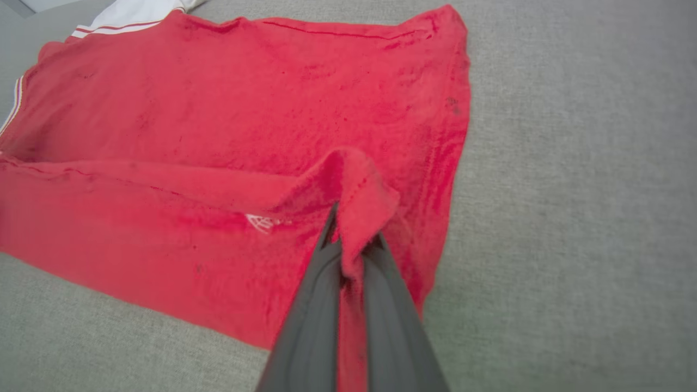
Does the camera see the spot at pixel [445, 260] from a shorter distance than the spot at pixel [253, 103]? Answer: yep
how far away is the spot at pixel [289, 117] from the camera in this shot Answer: 18.7 cm
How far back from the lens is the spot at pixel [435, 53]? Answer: 18.9 cm
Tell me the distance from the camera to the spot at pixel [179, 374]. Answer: 14.1 cm
